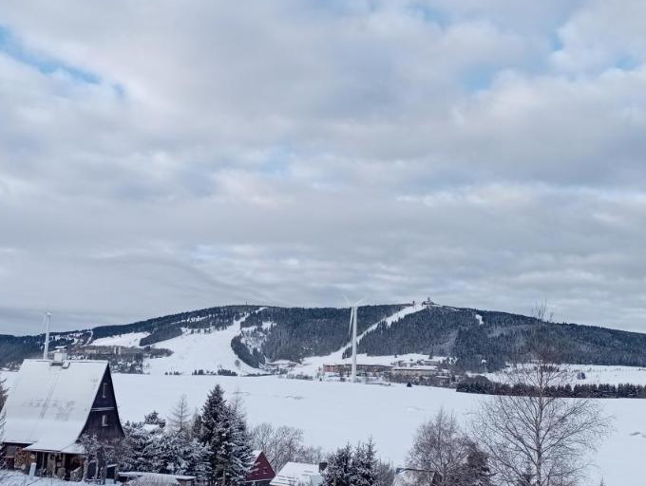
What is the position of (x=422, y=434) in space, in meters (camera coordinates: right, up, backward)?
(9.74, -18.55, -68.47)

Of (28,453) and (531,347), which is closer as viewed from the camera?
(531,347)

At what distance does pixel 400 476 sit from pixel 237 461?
16584mm

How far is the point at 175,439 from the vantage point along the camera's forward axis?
55.8 meters

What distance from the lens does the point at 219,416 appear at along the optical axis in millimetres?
56815

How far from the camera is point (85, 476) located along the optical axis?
42.8 meters

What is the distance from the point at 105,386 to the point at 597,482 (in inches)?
1999

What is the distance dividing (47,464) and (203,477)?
11611 millimetres

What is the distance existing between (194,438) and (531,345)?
141ft

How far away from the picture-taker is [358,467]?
52389mm

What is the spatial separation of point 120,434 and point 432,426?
30.0 m

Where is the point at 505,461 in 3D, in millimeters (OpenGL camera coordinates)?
(6261, -7428, -23983)

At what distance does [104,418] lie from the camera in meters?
51.0

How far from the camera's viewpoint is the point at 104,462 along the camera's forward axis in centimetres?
4653

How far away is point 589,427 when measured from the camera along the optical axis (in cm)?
2283

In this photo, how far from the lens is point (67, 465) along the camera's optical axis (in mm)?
47160

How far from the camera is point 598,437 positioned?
79.3 ft

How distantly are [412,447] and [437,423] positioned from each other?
42.4 feet

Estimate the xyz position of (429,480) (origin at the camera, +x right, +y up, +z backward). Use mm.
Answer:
(8586, -18896, -56348)
